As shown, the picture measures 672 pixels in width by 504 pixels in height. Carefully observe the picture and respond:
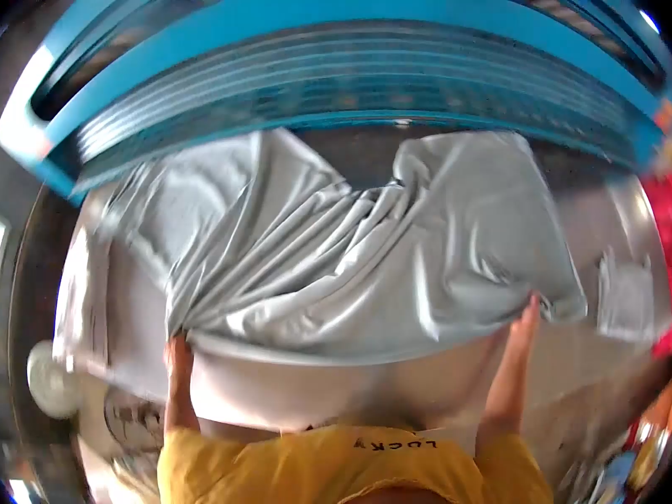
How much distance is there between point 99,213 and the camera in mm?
723

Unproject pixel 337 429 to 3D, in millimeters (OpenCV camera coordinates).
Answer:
(4, 236, 286)

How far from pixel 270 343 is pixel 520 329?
0.535 meters

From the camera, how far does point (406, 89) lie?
0.690m

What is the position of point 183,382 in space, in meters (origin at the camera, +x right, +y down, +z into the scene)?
(-0.319, 0.274, 0.422)

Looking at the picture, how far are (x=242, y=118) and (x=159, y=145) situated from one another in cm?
42.0

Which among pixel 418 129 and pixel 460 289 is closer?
pixel 460 289

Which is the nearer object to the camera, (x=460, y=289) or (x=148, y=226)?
(x=460, y=289)

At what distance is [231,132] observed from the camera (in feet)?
2.528

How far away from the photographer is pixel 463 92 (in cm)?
69.6

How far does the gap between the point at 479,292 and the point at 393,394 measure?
0.292 m

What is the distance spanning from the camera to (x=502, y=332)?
45.2cm

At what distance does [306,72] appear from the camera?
68.8 cm

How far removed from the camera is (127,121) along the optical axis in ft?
2.448

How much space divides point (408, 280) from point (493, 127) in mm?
643

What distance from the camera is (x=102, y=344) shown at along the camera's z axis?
58.6 cm

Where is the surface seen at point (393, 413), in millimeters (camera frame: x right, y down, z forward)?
(133, 364, 496)

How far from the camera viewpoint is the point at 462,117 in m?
0.695

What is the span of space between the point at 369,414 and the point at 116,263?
0.918 metres

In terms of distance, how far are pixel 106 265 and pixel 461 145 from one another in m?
1.262
